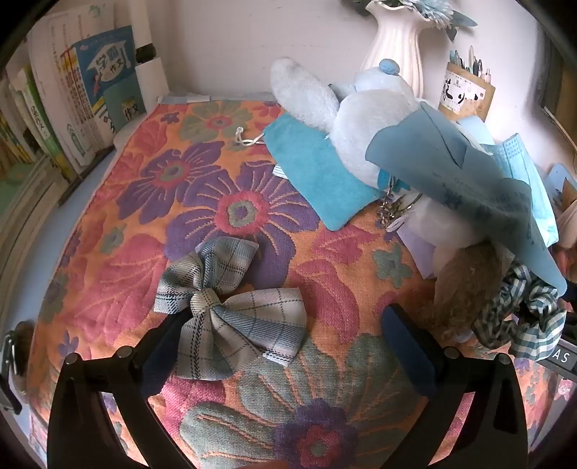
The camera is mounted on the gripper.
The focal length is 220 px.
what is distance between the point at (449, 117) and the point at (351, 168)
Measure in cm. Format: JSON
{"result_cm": 33.7}
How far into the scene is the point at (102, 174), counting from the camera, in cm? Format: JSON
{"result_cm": 21.7}
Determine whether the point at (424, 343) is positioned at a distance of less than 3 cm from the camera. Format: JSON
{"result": false}
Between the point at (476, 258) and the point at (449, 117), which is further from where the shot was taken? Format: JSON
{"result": "point at (449, 117)"}
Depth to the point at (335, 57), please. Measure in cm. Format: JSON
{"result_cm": 26.4}
